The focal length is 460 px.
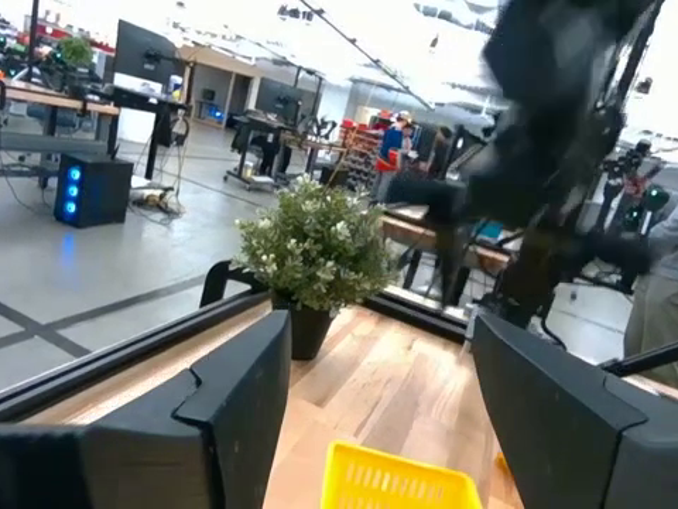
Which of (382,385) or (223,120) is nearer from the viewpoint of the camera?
(382,385)

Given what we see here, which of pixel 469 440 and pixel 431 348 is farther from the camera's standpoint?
pixel 431 348

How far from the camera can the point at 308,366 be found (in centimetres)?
56.0

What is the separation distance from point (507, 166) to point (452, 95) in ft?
15.683

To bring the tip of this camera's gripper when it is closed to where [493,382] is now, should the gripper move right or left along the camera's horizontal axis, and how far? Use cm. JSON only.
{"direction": "right", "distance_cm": 2.0}

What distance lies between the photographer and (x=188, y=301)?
2.518 meters

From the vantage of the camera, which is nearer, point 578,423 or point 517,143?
point 578,423

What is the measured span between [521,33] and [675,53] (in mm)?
4686

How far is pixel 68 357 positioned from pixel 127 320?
0.399 metres

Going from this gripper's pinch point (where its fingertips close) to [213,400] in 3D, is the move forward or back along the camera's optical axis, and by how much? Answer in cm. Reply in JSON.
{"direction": "back", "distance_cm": 4.4}

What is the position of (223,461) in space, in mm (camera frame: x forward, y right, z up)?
(65, -16, -30)

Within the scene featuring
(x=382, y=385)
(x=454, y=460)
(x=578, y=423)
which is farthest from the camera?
(x=382, y=385)

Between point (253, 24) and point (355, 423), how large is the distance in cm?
516.4

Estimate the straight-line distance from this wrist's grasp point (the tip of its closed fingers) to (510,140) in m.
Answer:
0.241

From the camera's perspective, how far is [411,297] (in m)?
0.853

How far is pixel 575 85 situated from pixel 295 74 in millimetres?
5061

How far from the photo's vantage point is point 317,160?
15.971ft

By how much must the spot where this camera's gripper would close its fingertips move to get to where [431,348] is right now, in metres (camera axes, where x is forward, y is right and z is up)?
(0.597, 0.131, -0.126)

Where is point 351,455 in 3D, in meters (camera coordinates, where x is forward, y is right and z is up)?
(0.342, 0.009, -0.152)

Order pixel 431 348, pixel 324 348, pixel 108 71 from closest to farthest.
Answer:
pixel 324 348
pixel 431 348
pixel 108 71

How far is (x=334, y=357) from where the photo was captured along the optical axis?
23.65 inches

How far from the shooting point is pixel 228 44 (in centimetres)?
492.9

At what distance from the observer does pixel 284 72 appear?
4.928m

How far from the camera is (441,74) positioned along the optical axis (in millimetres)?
4673

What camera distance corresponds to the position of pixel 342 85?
487.1cm

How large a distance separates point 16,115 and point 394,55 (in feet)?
11.125

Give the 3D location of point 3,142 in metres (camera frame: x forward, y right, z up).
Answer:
(3.025, -2.202, 0.737)
